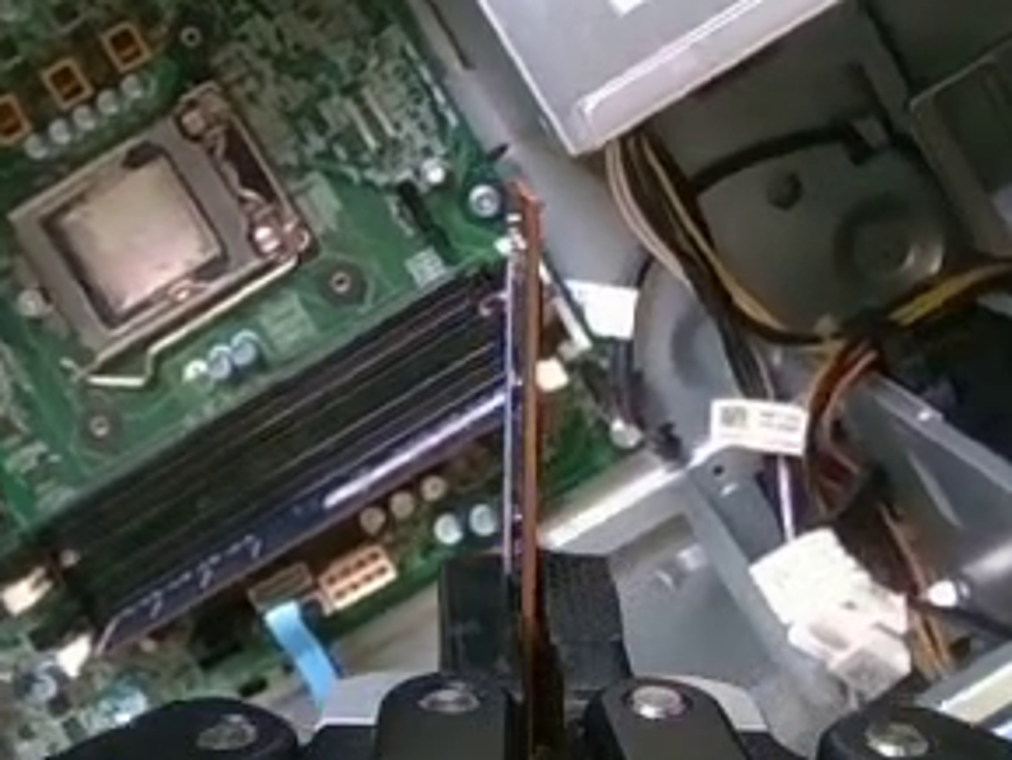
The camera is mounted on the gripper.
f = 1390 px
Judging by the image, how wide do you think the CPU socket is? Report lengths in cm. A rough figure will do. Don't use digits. Seven centimetres
